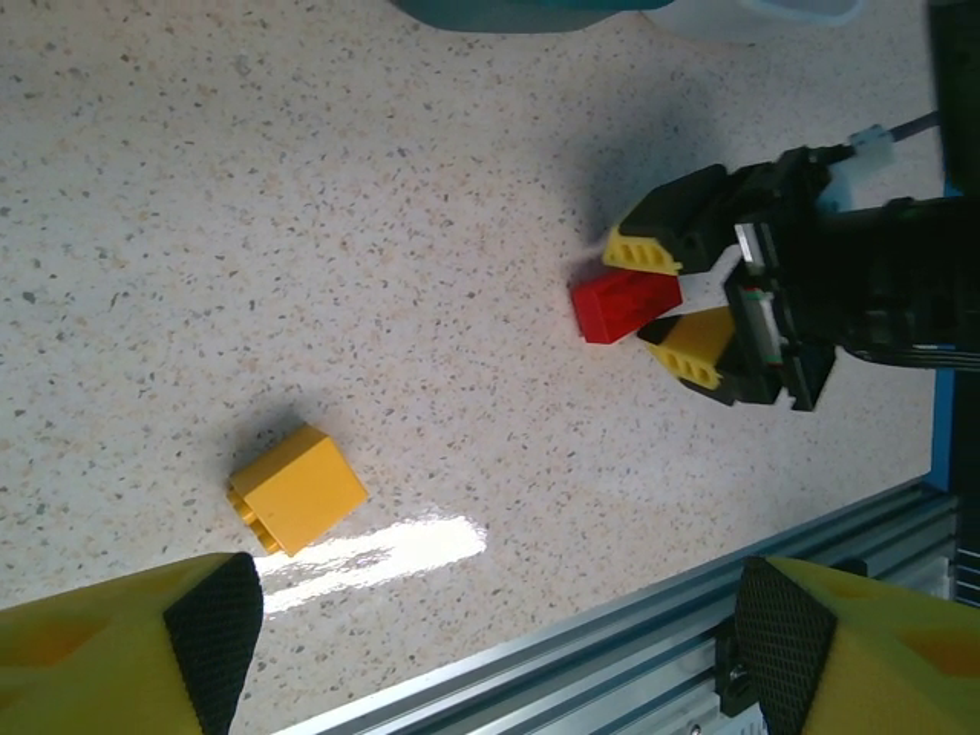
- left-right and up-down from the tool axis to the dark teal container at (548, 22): right: 0.022 m / up: 0.091 m
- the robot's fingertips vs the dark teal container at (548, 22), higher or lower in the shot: lower
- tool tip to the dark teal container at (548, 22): 0.272 m
